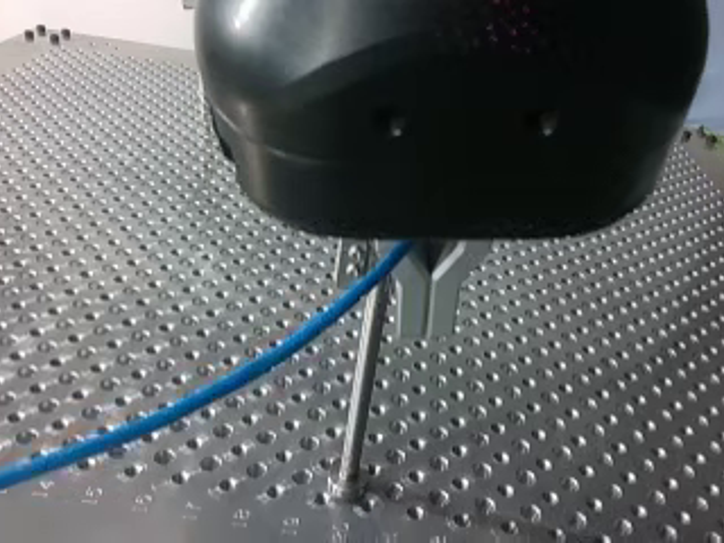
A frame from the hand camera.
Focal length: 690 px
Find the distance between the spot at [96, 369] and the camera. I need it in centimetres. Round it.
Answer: Approximately 34 centimetres.
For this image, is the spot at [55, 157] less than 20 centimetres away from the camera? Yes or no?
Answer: No
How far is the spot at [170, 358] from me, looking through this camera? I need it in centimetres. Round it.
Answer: Somewhere near 35 centimetres.
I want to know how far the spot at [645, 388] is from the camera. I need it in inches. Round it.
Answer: 15 inches.
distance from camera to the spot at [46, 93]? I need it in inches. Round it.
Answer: The camera is 26 inches from the spot at [46, 93].
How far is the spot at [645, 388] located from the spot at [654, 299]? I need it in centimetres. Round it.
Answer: Best guess: 10 centimetres.
